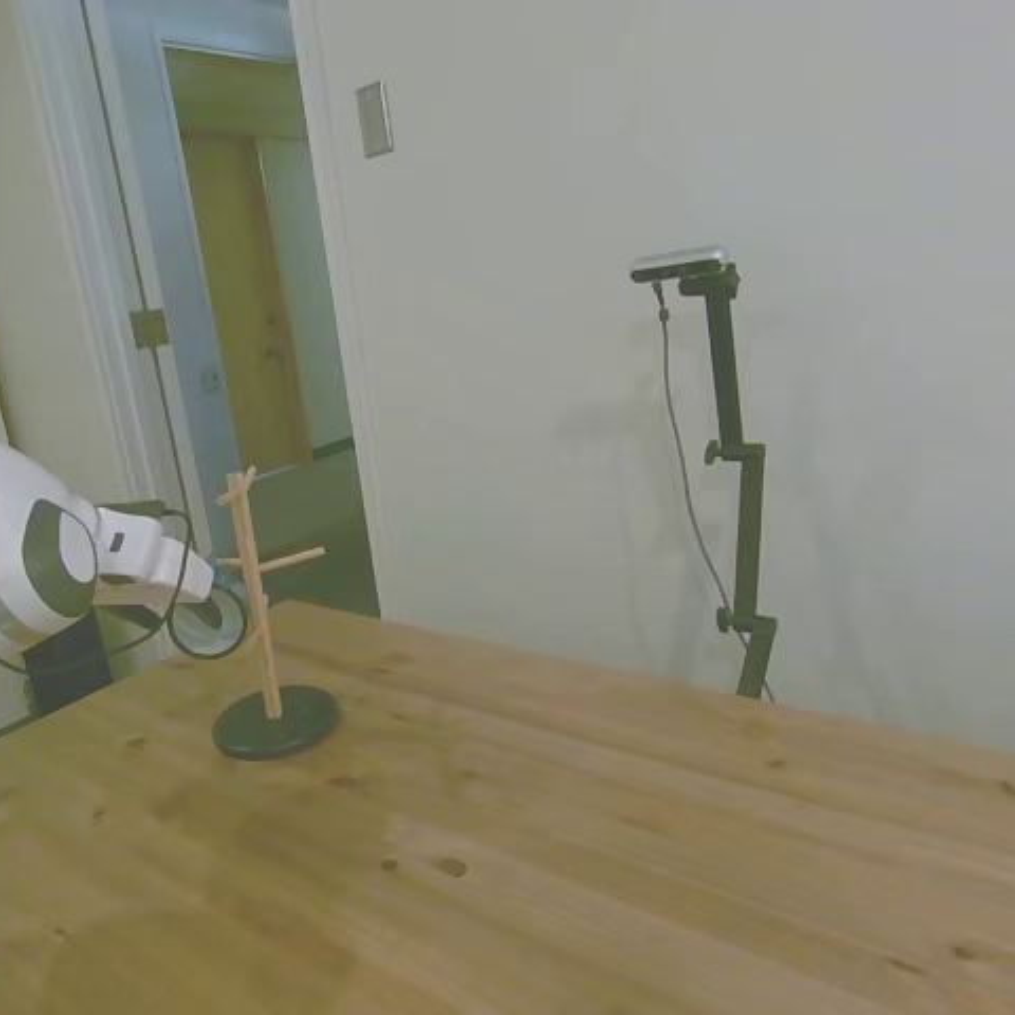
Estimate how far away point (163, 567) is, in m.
0.813
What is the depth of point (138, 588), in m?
0.856
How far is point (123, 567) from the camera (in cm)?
78.9
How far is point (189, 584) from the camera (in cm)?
83.3
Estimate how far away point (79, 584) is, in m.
0.694
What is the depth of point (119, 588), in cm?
86.3
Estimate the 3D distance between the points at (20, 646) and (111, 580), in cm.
12.0
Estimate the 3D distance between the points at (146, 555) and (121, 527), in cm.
4.1
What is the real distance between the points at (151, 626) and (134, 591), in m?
0.134
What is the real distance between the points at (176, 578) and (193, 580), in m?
0.023
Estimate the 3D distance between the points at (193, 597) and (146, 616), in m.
0.156
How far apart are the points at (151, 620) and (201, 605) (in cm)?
10.4
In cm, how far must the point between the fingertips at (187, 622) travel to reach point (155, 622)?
4.1
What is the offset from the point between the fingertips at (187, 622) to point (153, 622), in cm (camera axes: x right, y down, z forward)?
-4.1, 0.1, 0.4
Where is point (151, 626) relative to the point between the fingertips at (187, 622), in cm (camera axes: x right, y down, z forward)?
-4.3, 0.5, 0.0
